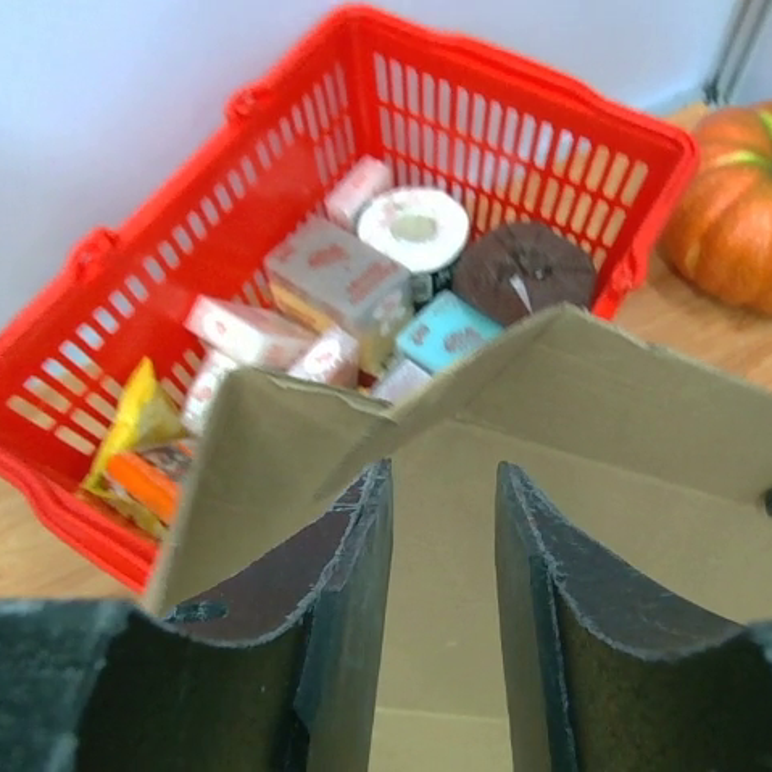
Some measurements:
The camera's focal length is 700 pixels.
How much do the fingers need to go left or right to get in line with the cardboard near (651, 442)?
6.6 cm right, roughly.
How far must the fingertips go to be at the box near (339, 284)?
It's 44.2 cm.
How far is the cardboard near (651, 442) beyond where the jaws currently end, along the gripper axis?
Roughly 4.7 cm ahead of the tips.
